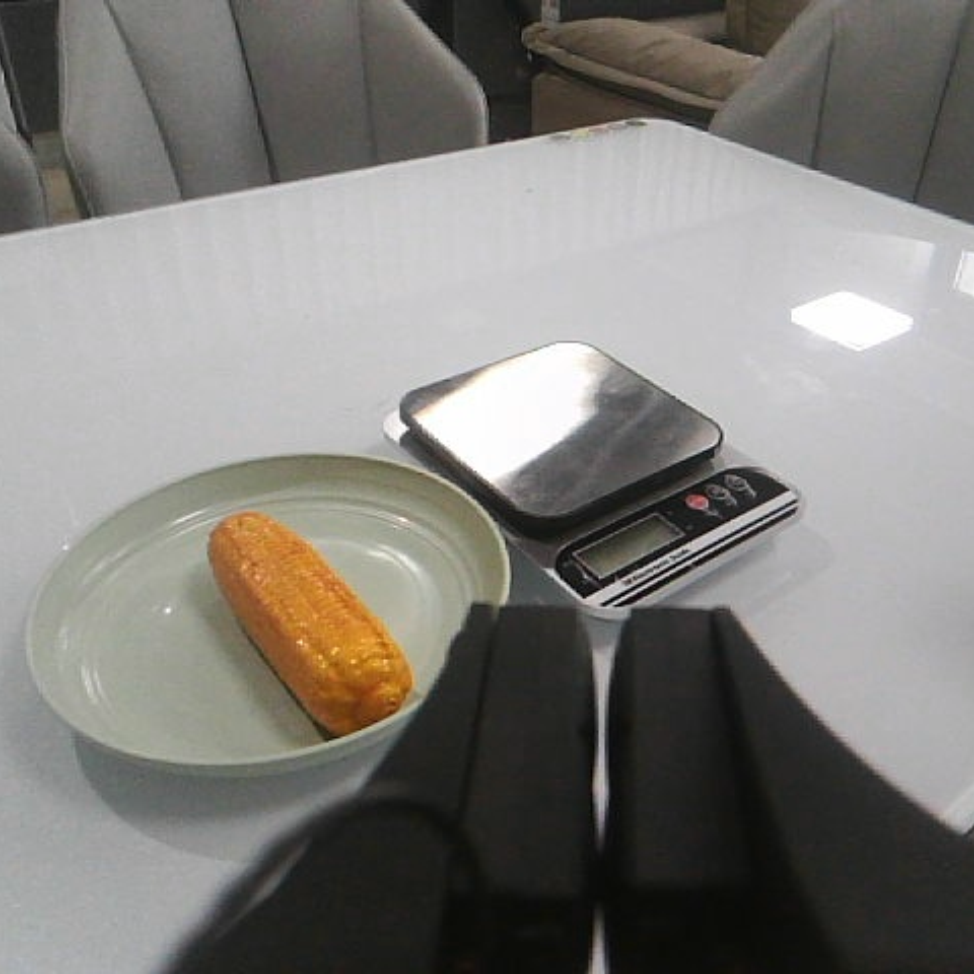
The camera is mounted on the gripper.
Operator: How broad is the corn at 335,658?
Robot: The span of the corn at 335,658 from edge to edge is 4.1cm.
Operator: dist the corn at 335,658 to the plate at 143,658?
Robot: From the corn at 335,658 to the plate at 143,658 it is 10.1cm.
